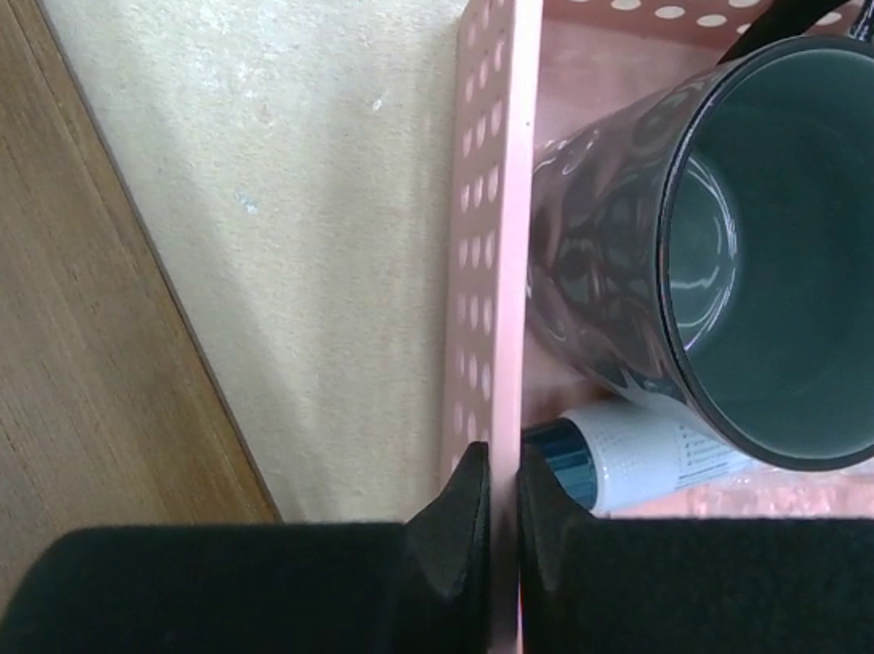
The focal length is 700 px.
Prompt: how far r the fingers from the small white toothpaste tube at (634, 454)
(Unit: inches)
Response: Around 2.5 in.

